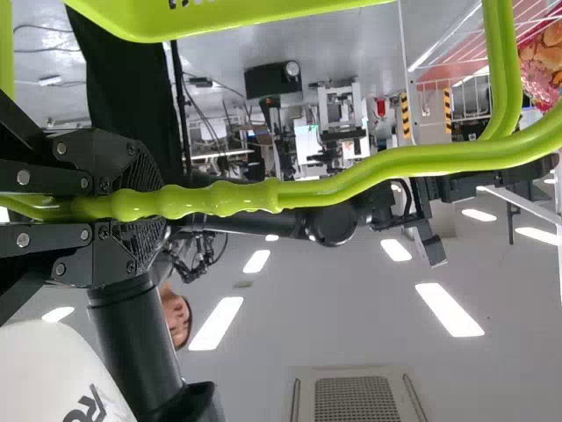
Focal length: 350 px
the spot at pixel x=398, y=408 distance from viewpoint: 2.22 metres.
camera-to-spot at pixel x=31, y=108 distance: 3.85 metres.
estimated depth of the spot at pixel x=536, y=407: 2.18 metres.
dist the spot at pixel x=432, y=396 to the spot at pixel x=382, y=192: 2.42 metres.
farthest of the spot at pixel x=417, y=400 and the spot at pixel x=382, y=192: The spot at pixel x=417, y=400.
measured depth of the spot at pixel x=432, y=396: 2.33 metres.
